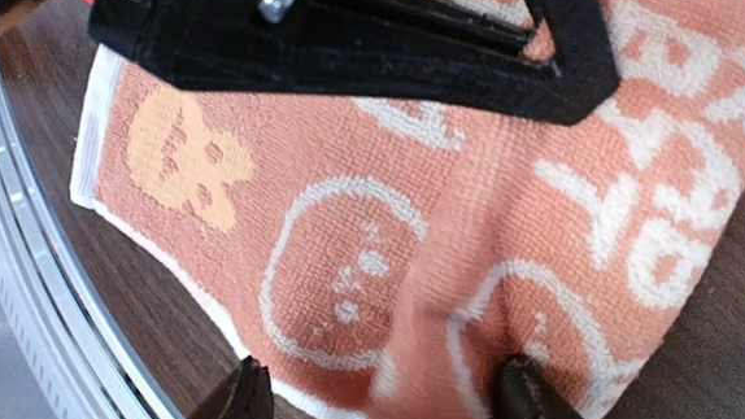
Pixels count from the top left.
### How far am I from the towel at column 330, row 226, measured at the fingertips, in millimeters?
39 millimeters

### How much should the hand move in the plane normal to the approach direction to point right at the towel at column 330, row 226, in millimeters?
11 millimeters to the left; 34 millimeters up

